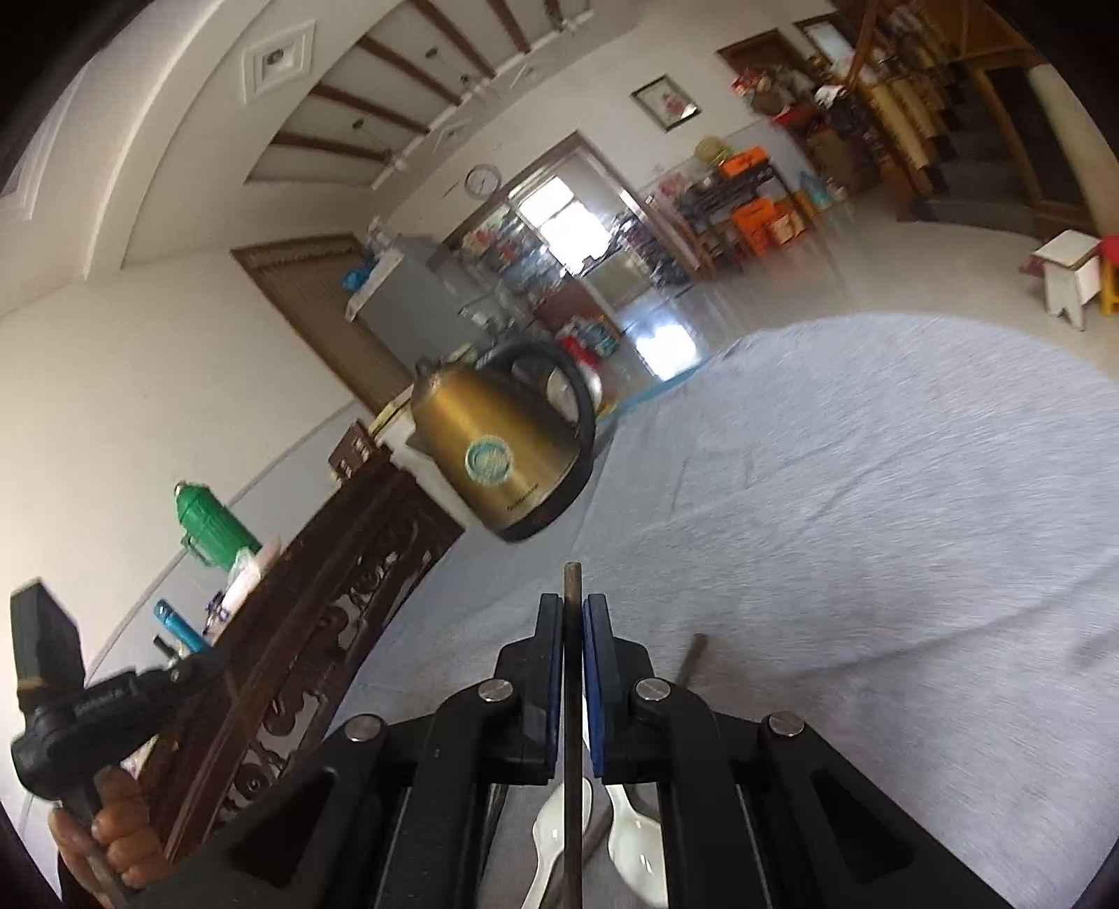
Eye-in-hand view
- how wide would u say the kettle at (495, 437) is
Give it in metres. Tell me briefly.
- Width-wise, the kettle at (495, 437) comes in at 0.191 metres.
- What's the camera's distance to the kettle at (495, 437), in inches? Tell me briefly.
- Looking through the camera, the kettle at (495, 437) is about 17.5 inches away.
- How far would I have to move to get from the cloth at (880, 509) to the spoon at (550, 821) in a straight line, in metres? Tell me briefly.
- The 3D distance between the cloth at (880, 509) and the spoon at (550, 821) comes to 0.240 metres.
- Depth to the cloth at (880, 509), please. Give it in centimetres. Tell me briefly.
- The camera is separated from the cloth at (880, 509) by 18.7 centimetres.
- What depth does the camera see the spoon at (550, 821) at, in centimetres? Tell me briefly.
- The distance from the camera to the spoon at (550, 821) is 17.7 centimetres.
